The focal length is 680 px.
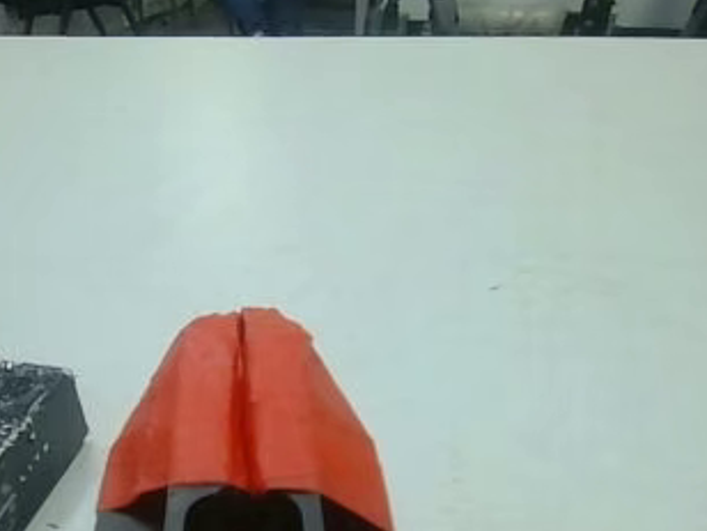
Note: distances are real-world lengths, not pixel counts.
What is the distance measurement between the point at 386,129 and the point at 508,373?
0.26 m

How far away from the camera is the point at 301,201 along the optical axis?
1.198 ft

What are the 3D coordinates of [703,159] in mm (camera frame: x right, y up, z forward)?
(186, 53, 423)

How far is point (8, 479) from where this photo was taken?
0.15 metres

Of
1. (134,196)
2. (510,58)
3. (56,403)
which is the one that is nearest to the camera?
(56,403)

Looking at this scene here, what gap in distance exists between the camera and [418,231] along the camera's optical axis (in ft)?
1.11

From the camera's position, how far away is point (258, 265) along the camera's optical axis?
302 millimetres

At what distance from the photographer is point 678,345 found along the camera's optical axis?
256 millimetres

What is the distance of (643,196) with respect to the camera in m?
0.38

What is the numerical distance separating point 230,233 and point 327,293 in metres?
0.07

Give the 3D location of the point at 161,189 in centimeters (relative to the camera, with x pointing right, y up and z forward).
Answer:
(-10.5, 4.2, 37.7)

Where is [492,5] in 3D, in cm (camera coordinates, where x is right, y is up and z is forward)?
(57.6, 110.1, 337.5)

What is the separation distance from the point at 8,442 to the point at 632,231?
11.19 inches

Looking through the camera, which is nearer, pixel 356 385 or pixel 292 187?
pixel 356 385

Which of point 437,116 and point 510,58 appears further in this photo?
point 510,58

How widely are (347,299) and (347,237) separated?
0.06 metres

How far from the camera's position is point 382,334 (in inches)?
10.10

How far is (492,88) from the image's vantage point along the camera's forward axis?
0.55 meters

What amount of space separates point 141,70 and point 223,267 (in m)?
0.37

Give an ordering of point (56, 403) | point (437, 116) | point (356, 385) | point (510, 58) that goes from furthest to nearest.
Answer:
point (510, 58)
point (437, 116)
point (356, 385)
point (56, 403)

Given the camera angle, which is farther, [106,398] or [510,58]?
[510,58]

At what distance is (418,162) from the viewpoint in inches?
16.33

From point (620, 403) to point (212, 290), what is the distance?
15.5cm
